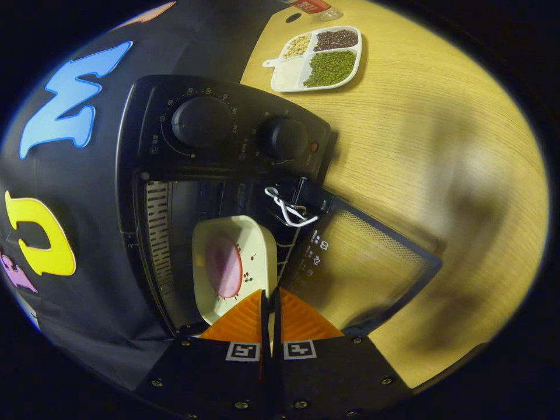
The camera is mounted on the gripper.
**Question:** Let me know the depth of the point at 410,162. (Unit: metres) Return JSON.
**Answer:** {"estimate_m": 0.128}

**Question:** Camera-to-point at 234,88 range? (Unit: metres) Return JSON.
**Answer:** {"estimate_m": 0.097}

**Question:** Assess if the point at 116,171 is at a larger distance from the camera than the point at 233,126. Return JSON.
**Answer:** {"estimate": false}

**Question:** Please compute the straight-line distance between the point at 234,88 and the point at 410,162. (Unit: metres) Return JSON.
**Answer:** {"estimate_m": 0.153}

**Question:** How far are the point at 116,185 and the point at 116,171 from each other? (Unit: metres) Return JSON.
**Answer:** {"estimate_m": 0.010}

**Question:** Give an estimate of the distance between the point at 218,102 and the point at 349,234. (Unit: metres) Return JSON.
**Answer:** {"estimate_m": 0.174}

